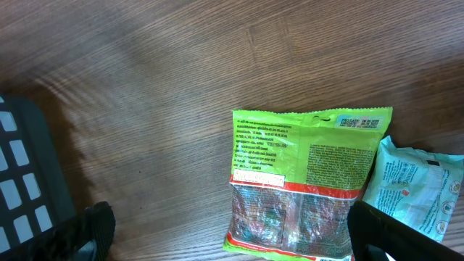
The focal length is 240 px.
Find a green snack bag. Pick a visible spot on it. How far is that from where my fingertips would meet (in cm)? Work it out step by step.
Where the fingertips would meet: at (230, 214), depth: about 9.5 cm
Green snack bag: at (303, 152), depth: about 22.0 cm
Forward = object depth - fingertip depth = 22.0 - 9.5 = 12.5 cm
Right of the fingertips: about 6.7 cm
Down from the fingertips: about -1.4 cm
Straight-line distance = sqrt(forward^2 + right^2 + down^2) = sqrt(12.5^2 + 6.7^2 + (-1.4)^2) = 14.3 cm
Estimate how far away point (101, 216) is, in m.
0.087
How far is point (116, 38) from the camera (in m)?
0.261
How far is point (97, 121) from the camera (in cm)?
27.7
